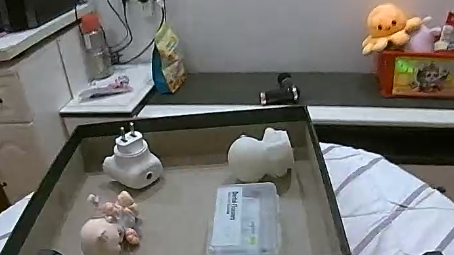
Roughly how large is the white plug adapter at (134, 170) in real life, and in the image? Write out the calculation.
Real size ~ 6.2 cm
Edge pixels: (115, 142), (147, 188)
Apparent size = sqrt((147 - 115)**2 + (188 - 142)**2) = 56 px
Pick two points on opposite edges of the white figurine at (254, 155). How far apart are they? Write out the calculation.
Real size ~ 7.0 cm
Edge pixels: (227, 158), (294, 152)
Apparent size = sqrt((294 - 227)**2 + (158 - 152)**2) = 67 px
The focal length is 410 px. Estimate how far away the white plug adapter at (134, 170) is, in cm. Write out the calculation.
Distance from the camera = focal length * real size / apparent size = 410 * 6.2 / 56 = 45.4 cm
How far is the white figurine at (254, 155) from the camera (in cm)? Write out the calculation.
Distance from the camera = focal length * real size / apparent size = 410 * 7.0 / 67 = 42.8 cm
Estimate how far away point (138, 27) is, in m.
1.523
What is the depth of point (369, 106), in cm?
121.7
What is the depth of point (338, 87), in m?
1.351
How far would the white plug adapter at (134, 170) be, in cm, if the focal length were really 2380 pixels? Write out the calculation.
Distance from the camera = focal length * real size / apparent size = 2380 * 6.2 / 56 = 263.5 cm
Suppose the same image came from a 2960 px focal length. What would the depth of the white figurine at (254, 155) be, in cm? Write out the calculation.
Distance from the camera = focal length * real size / apparent size = 2960 * 7.0 / 67 = 309.3 cm
